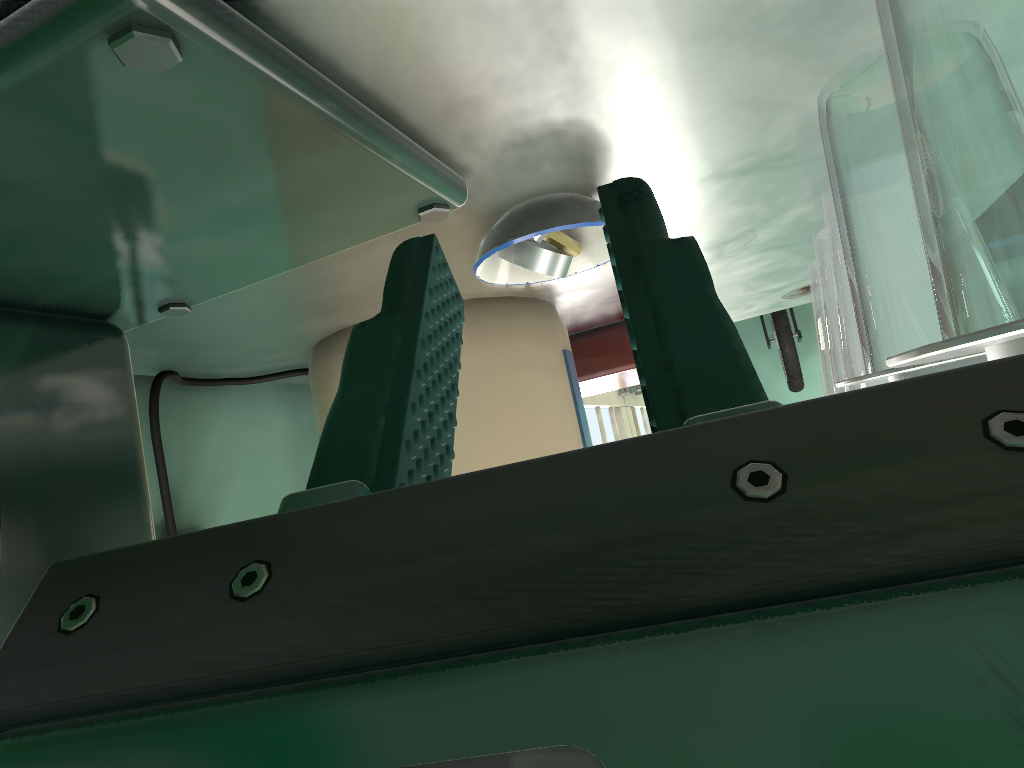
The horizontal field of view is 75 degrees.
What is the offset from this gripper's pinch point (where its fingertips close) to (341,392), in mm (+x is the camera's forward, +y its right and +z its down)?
(-39, -32, 32)

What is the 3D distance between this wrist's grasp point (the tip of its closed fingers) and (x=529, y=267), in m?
0.16

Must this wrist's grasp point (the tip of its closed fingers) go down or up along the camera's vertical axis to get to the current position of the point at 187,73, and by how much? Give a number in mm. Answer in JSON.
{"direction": "up", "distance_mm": 41}

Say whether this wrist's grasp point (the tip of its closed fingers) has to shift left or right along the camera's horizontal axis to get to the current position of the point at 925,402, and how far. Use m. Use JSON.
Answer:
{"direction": "right", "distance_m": 0.034}

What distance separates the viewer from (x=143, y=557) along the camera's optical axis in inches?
2.96

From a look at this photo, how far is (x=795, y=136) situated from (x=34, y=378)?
0.33 m

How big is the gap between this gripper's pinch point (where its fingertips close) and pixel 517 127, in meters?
0.11

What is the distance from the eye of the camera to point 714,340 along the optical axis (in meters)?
0.09

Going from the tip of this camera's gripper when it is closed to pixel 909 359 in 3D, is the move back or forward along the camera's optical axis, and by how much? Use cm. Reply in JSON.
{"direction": "back", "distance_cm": 2.5}

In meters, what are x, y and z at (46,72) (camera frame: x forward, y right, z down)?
(0.143, -0.100, -0.067)

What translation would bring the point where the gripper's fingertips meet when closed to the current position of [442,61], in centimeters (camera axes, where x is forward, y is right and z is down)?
(4.1, -2.3, -6.2)

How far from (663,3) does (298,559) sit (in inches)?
7.16

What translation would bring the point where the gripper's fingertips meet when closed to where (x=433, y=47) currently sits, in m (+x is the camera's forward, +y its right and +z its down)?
(0.034, -0.025, -0.062)

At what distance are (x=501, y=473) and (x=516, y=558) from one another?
0.42 inches

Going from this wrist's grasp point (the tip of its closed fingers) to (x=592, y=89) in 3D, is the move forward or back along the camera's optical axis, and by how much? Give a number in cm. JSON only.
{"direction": "forward", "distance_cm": 7.3}

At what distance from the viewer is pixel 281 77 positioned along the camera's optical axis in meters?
0.16

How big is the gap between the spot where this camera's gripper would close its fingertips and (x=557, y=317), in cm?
36.2

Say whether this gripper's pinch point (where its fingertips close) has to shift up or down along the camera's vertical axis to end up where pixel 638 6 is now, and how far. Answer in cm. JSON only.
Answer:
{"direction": "up", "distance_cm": 7.4}

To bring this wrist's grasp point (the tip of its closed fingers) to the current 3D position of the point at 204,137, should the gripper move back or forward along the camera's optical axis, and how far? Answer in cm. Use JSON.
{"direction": "forward", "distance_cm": 2.9}

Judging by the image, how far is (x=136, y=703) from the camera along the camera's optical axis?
62 millimetres
